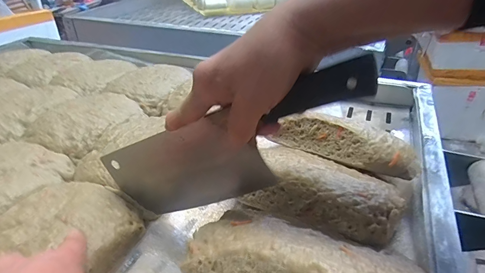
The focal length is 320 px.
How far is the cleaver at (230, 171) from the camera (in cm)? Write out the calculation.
Edges: (115, 183), (377, 79)
Actual size ≈ 25.8 cm
Size in the image = √((377 − 115)² + (183 − 79)²) = 282 px
Depth = focal length × actual size ÷ size in the image = 320 × 25.8 ÷ 282 = 29.3 cm
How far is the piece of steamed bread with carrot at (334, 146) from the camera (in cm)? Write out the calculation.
Edges: (279, 121), (419, 161)
Actual size ≈ 16.6 cm
Size in the image = √((419 − 279)² + (161 − 121)²) = 146 px
Depth = focal length × actual size ÷ size in the image = 320 × 16.6 ÷ 146 = 36.4 cm
